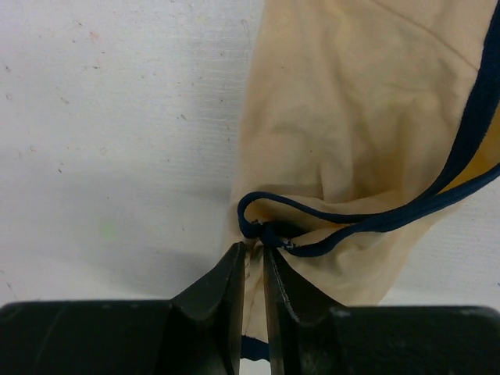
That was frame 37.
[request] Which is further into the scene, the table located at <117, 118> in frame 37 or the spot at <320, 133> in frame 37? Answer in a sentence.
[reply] The table located at <117, 118> in frame 37 is further.
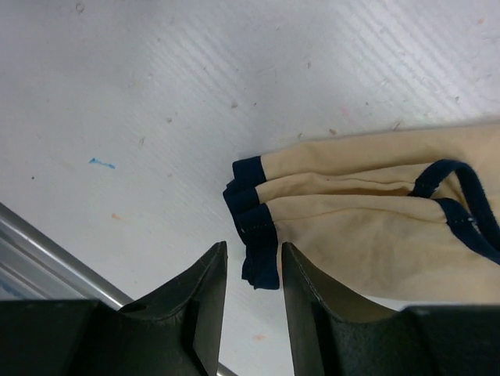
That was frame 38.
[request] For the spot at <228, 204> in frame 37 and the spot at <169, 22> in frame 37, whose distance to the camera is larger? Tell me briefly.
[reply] The spot at <228, 204> in frame 37.
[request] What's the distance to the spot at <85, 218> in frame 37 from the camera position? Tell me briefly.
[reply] 20.3 centimeters, roughly.
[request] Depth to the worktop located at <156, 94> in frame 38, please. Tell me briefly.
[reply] About 15.6 centimeters from the camera.
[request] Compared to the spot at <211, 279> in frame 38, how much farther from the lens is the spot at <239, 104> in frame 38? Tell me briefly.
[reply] 4.7 centimeters more distance.
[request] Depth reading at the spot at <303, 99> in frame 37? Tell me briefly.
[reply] About 12.3 centimeters from the camera.
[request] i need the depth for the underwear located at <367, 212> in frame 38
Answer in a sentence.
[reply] It's 15.1 centimeters away.
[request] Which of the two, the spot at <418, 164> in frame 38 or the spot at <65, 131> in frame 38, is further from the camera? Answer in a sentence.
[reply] The spot at <65, 131> in frame 38 is further.
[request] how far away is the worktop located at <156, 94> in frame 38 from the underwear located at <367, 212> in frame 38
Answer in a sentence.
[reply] The distance is about 12.1 centimeters.
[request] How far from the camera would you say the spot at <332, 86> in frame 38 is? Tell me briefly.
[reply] About 14.0 centimeters from the camera.
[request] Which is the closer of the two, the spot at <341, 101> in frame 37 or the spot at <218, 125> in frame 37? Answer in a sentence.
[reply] The spot at <341, 101> in frame 37 is nearer.
